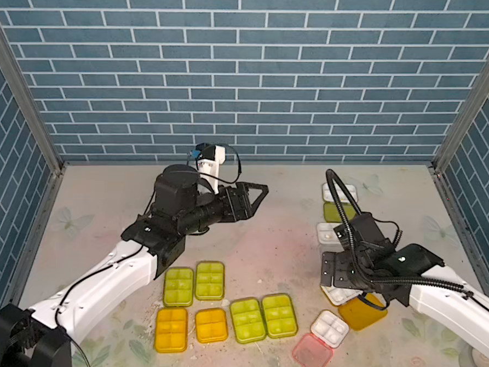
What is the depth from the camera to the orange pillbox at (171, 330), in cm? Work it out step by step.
Edges: (171, 308), (171, 353)
Real span: about 9.5 cm
Span in the image = 353 - 308 = 45 px
Focal length: about 400 px
Distance from the camera = focal length * real span / span in the image = 400 * 9.5 / 45 = 84.4 cm
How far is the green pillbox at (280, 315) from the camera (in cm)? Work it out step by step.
Edges: (276, 293), (283, 337)
Real span: about 9.8 cm
Span in the image = sqrt((283 - 276)^2 + (337 - 293)^2) = 45 px
Distance from the camera = focal length * real span / span in the image = 400 * 9.8 / 45 = 87.1 cm
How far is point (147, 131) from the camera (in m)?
1.18
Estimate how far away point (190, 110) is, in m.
1.12
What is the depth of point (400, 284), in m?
0.57
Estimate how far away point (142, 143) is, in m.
1.22
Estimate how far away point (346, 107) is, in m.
1.12
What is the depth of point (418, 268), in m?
0.56
